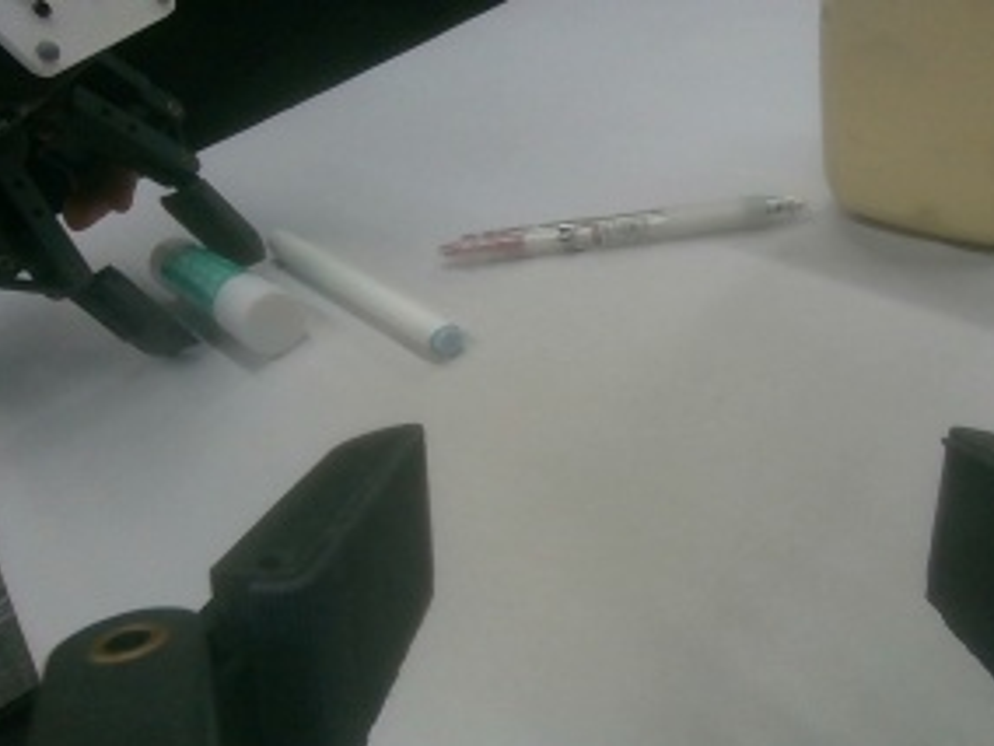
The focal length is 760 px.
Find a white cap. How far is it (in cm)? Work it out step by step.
Pixel: (260, 313)
Edges: (220, 290), (296, 341)
Apparent size = sqrt((296 - 220)**2 + (341 - 290)**2) = 92 px
True size ~ 3.3 cm
Distance = focal length * true size / apparent size = 760 * 3.3 / 92 = 27.3 cm
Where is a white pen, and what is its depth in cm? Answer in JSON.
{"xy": [666, 222], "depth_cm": 29.8}
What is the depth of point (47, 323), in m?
0.35
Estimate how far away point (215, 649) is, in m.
0.07
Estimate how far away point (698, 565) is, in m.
0.19
